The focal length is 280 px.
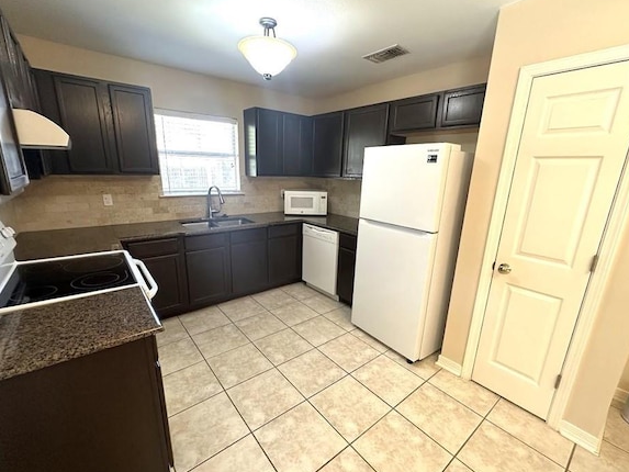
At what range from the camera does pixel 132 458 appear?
115 cm

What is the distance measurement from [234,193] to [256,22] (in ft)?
6.55

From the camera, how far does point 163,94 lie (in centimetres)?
309

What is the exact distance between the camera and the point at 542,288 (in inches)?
67.9

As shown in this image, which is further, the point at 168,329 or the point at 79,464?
the point at 168,329

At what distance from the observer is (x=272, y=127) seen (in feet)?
11.9

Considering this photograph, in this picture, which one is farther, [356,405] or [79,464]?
[356,405]

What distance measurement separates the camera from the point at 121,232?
2645 millimetres

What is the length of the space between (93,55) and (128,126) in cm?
72

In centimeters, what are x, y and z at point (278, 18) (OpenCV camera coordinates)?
(-25, -150, 201)

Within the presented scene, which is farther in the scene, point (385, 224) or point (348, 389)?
point (385, 224)

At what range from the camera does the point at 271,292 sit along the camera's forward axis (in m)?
3.57

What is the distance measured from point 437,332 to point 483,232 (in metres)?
0.95

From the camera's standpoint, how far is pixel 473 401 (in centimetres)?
193

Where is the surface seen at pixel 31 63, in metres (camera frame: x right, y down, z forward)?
(-2.38, -1.45, 2.45)

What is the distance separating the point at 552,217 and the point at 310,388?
1.91m

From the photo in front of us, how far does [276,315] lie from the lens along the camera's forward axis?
301 cm

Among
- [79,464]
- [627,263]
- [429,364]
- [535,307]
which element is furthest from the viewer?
[429,364]

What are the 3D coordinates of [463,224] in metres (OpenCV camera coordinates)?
(1.09, -0.08, 2.05)

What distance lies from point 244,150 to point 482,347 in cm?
333

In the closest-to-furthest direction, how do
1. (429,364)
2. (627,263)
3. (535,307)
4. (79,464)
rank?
(79,464) < (627,263) < (535,307) < (429,364)

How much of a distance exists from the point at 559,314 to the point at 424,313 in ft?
2.68

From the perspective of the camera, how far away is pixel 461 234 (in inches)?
82.6
